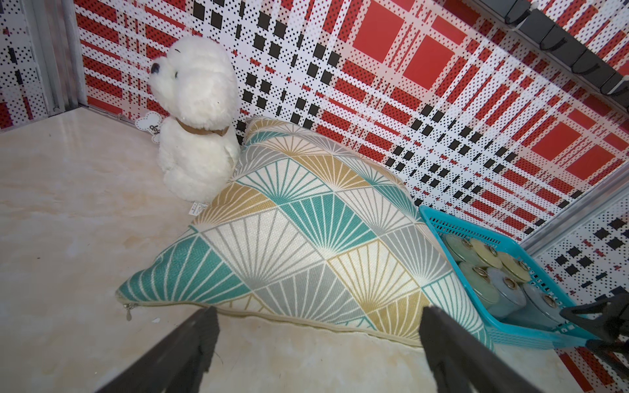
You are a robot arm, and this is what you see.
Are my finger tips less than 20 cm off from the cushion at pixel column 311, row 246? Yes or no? Yes
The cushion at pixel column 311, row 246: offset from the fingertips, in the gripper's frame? 0.6 cm to the left; 6.2 cm down; 12.2 cm forward
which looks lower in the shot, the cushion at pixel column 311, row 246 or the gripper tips The gripper tips
